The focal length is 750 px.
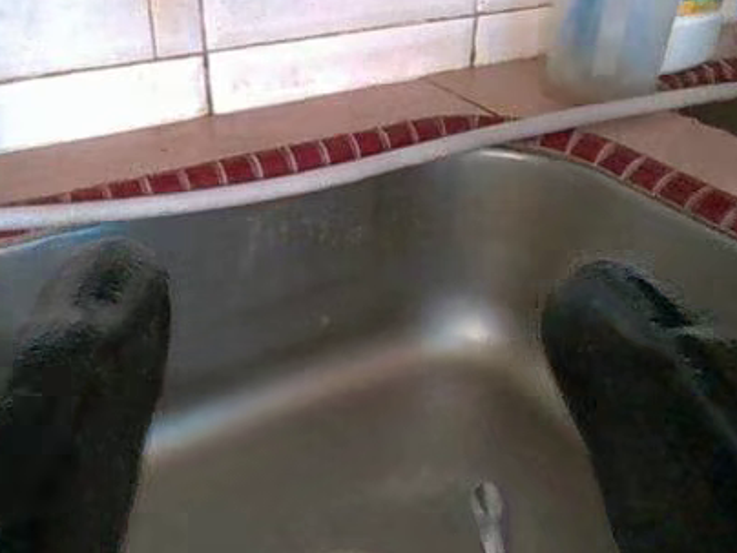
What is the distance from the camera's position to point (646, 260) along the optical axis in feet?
1.225

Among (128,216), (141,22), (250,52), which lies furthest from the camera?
(250,52)

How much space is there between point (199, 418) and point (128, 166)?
0.140m

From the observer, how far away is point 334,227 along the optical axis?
1.270 feet

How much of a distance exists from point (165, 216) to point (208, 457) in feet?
0.452

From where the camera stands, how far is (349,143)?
0.387 meters

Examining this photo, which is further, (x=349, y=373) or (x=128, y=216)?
(x=349, y=373)

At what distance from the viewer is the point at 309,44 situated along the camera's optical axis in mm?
425

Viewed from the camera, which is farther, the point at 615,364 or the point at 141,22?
the point at 141,22

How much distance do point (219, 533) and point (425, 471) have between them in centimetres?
11.2

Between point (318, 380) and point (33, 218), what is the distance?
0.617 feet

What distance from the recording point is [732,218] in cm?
33.7

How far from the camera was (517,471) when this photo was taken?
404mm

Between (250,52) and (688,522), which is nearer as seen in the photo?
(688,522)

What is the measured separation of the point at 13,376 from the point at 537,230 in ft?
1.221

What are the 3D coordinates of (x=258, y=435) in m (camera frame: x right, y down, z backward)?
(-0.061, 0.087, -0.408)

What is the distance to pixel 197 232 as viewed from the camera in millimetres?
347

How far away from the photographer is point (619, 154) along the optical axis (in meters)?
0.386

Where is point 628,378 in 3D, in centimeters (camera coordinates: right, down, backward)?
(2.9, 1.1, -8.6)

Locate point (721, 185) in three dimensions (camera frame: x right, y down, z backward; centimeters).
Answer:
(16.5, -4.3, -35.7)

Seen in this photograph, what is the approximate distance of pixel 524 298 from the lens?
0.438 m

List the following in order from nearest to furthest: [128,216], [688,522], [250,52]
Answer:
[688,522] < [128,216] < [250,52]

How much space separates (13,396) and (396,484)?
347 mm
